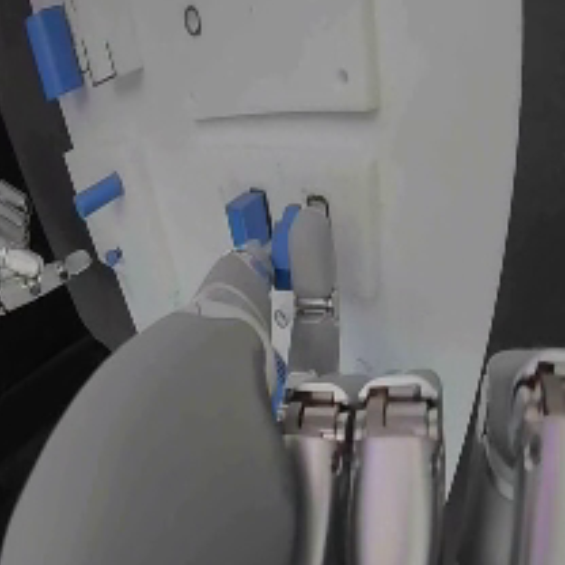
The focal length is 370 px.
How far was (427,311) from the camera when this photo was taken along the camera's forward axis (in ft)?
0.512

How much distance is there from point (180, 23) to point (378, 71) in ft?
0.338

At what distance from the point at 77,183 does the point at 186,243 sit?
156 mm

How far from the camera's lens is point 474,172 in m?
0.120

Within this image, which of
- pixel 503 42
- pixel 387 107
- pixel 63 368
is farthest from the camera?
pixel 63 368

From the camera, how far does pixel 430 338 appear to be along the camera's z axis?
16.0 cm

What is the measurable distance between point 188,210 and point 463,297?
177 mm

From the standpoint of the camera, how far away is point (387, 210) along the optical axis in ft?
0.493

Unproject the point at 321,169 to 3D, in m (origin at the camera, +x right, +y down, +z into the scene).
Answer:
(0.017, -0.038, 0.153)

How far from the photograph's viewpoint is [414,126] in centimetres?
12.8

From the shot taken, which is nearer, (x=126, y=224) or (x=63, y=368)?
(x=126, y=224)

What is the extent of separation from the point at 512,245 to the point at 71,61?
0.312m

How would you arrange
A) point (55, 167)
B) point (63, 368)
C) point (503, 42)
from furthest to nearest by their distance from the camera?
point (63, 368) → point (55, 167) → point (503, 42)

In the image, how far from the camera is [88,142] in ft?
1.016

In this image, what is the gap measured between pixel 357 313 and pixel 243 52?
0.113 metres

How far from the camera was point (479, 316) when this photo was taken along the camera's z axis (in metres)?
0.139

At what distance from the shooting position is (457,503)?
186 millimetres

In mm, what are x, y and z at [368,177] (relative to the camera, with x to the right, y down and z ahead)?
(34, -33, 142)

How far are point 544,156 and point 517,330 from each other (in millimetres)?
57

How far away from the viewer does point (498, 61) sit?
100 mm

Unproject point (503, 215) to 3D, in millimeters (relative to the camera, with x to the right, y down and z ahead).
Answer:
(78, -20, 119)

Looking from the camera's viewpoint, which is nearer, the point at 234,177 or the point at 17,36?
the point at 234,177
